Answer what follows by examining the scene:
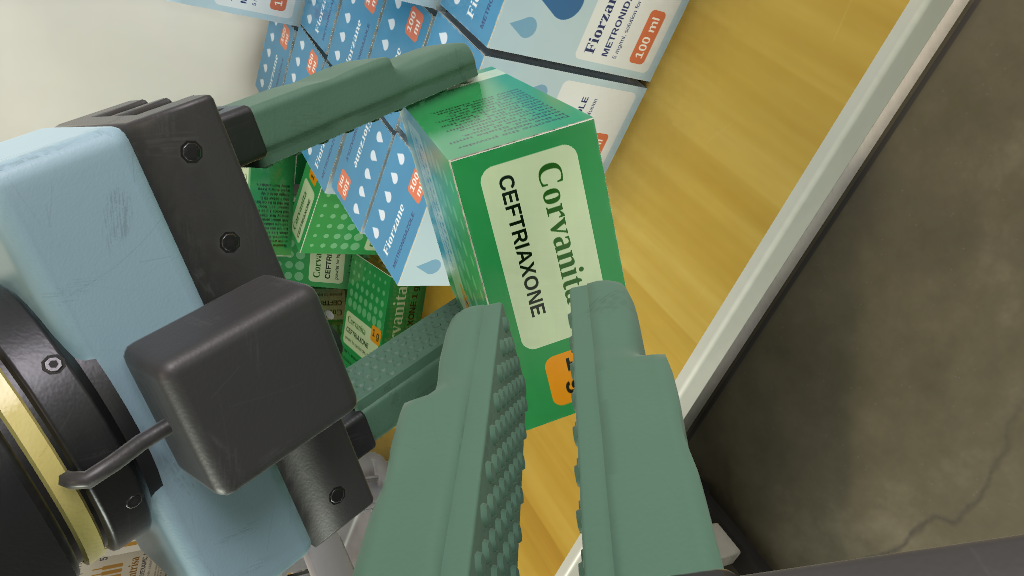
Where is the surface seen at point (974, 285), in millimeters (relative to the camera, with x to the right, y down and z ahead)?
(577, -3, 1004)

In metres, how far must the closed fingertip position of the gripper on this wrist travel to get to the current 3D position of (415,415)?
0.041

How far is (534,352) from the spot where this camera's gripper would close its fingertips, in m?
0.030

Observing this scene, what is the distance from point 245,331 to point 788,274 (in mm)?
1156

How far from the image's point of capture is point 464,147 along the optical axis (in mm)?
168

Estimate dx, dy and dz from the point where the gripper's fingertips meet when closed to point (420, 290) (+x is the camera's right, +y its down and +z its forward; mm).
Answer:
(-76, -8, 456)

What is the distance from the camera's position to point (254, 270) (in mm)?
180

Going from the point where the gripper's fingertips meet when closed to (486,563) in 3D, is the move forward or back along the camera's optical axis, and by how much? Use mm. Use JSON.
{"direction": "back", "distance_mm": 56}

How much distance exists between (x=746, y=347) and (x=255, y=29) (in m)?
0.925

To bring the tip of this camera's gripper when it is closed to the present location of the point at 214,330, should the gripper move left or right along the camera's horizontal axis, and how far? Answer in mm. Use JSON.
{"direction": "left", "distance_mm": 65}

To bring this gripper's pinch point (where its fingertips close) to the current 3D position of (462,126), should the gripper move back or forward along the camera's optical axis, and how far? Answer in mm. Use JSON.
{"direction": "forward", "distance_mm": 33}

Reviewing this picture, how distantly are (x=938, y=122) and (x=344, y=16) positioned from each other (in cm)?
85.8

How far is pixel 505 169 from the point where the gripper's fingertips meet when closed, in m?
0.037

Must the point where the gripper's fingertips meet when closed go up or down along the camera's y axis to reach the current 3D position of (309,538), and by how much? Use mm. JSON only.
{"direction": "down", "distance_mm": 53}

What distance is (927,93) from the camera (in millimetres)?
1049

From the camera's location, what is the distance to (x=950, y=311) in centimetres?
102.8

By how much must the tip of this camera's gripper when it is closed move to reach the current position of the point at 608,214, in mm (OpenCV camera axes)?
(14, -26, 22)

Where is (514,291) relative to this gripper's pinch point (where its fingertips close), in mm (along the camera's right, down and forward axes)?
(-6, -9, 23)

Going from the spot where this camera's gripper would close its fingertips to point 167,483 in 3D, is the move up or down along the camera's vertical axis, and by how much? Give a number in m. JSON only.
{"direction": "down", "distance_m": 0.032}

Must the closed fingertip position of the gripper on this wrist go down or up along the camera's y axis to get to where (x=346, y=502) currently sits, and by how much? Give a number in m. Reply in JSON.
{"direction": "down", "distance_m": 0.045}
